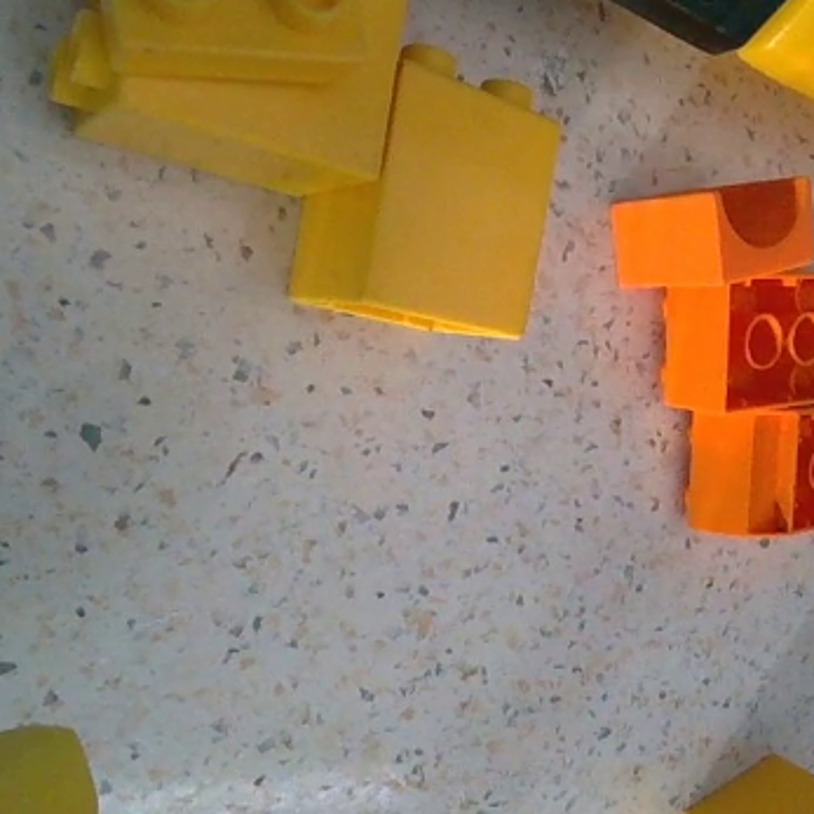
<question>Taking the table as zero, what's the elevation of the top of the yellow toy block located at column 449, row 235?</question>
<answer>approx. 3.2cm</answer>
